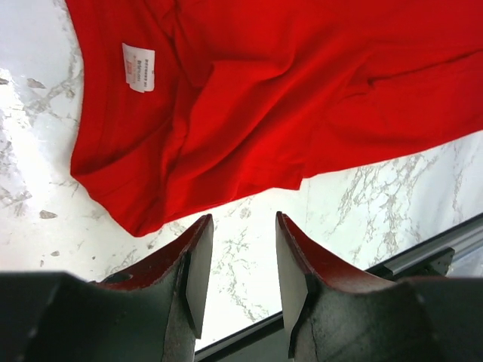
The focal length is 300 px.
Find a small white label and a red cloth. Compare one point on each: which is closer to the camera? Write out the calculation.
Small white label: pixel (138, 59), depth: about 18.5 cm
Red cloth: pixel (277, 92), depth: about 23.4 cm
Comparison: 18.5 < 23.4
Answer: small white label
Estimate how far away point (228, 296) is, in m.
0.332
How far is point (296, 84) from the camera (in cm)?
24.5
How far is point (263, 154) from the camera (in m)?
0.257
